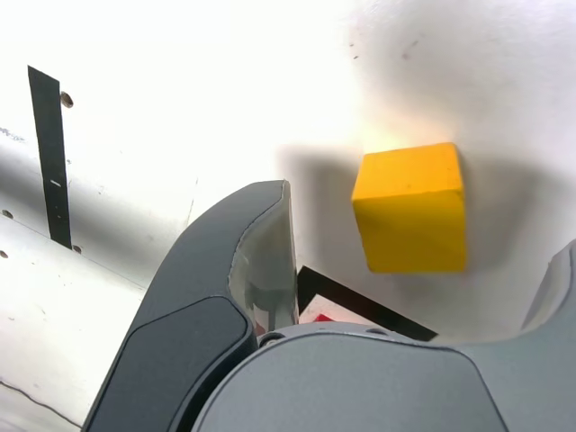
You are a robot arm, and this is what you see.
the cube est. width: 40 millimetres
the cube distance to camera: 132 millimetres
